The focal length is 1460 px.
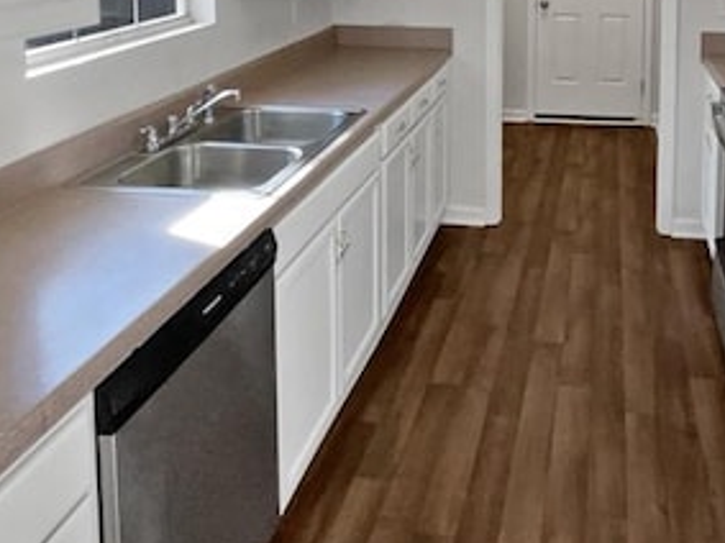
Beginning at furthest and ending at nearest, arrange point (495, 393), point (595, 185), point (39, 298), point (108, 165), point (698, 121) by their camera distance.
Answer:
point (595, 185) → point (698, 121) → point (495, 393) → point (108, 165) → point (39, 298)

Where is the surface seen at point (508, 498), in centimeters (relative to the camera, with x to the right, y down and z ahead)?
(39, 61, 399)

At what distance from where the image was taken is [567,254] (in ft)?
22.1

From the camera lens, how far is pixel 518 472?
4177mm

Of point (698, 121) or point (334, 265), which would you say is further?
point (698, 121)

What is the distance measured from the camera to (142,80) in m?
4.21

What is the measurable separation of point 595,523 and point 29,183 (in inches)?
66.2

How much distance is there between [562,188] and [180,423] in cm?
591

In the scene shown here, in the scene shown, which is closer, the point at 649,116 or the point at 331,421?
the point at 331,421

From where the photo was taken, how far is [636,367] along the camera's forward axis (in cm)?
515

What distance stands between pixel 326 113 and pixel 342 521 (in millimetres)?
1526

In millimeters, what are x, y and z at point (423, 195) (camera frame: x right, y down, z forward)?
(251, -314, 6128)

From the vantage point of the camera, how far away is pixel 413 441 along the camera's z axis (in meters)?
4.39

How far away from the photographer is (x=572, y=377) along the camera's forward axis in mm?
5029

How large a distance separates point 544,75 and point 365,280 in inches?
245

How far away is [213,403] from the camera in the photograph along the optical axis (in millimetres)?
2777

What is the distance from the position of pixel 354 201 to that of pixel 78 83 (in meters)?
1.04

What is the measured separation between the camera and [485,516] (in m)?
3.87

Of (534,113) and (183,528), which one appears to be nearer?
(183,528)

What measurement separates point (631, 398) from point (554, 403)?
26cm

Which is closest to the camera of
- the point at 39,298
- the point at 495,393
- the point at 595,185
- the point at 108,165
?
the point at 39,298

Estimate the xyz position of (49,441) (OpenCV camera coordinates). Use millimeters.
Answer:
(-435, 238, 2009)

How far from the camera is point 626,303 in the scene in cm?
595
